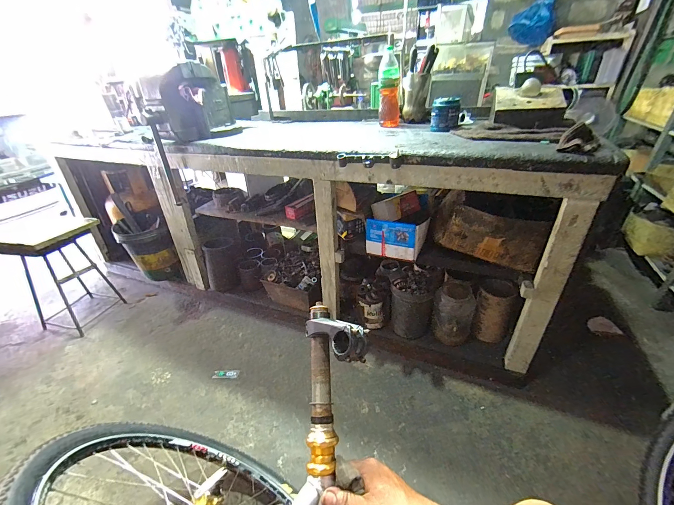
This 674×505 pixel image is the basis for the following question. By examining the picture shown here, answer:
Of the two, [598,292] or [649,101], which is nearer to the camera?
[598,292]

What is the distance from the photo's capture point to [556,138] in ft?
2.552

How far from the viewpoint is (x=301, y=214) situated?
1.311 metres

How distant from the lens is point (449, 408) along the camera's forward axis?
1035 millimetres

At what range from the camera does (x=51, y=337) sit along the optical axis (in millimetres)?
1401

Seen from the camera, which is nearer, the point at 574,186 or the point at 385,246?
the point at 574,186

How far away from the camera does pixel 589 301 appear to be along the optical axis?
4.636ft

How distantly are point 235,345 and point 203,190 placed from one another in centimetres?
99.4

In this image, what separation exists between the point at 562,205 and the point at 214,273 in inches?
56.40

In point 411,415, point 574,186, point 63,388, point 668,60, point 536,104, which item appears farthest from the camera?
point 668,60

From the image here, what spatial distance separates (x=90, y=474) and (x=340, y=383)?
2.669ft

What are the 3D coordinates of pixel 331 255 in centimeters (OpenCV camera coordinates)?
(-2.3, 1.0, 112.4)

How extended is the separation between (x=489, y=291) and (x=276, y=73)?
137.9 centimetres

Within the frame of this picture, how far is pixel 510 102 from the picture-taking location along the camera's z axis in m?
0.909

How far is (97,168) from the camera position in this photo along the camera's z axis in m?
1.624

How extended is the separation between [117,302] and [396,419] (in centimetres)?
157.2

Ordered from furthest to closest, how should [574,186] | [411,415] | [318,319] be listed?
[411,415] → [574,186] → [318,319]

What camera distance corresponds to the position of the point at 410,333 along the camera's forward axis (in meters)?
1.183

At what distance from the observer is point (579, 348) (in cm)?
129.6

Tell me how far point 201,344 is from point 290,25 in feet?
5.992

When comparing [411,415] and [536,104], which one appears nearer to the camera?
[536,104]

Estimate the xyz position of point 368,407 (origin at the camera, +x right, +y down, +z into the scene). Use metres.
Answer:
(0.114, 0.558, 1.053)

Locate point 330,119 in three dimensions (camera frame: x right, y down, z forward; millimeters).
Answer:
(-32, -667, 1462)
